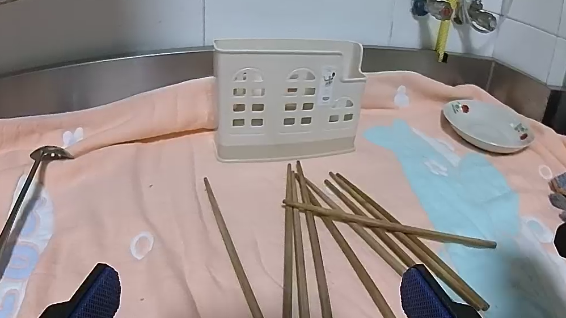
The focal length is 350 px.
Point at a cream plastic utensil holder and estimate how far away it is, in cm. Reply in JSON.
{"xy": [288, 103], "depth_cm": 41.6}
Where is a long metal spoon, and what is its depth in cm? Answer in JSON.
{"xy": [1, 241], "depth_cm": 28.7}
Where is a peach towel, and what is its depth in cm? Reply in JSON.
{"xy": [155, 199], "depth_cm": 37.2}
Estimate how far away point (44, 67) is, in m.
0.421
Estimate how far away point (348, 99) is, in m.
0.437
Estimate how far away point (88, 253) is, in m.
0.301
